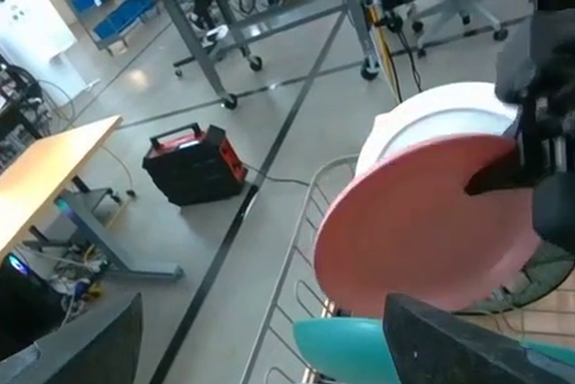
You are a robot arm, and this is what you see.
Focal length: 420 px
Q: Along the approach axis only, how far from the fingertips to the pink plate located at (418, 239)? Answer in centimetres. Answer in JSON.
A: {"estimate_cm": 26.0}
Q: Should the end effector go left or right so it's aligned with the pink plate? Answer in JSON.
A: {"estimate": "right"}
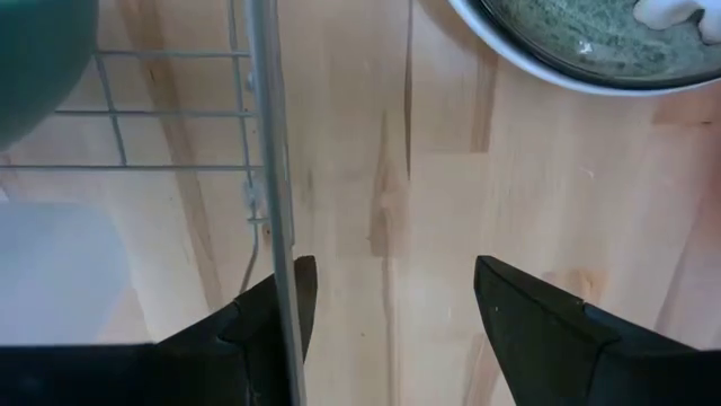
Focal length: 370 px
Q: Along the approach axis only, how far from the fingertips to the white bowl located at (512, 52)? Answer in centimetres. Answer in JSON.
A: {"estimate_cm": 6.7}
Q: Should the end effector go left or right so it's aligned with the white bowl? Answer in JSON.
A: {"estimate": "right"}
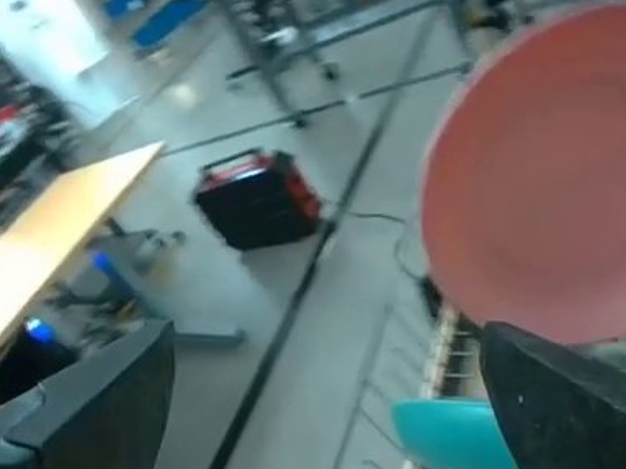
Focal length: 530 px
Q: Along the approach axis only, how far from the fingertips to the pink plate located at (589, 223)? Answer in centimetres. Answer in JSON.
A: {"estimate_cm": 21.6}
Q: Should the end effector go left or right so it's aligned with the pink plate? Answer in JSON.
A: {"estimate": "right"}
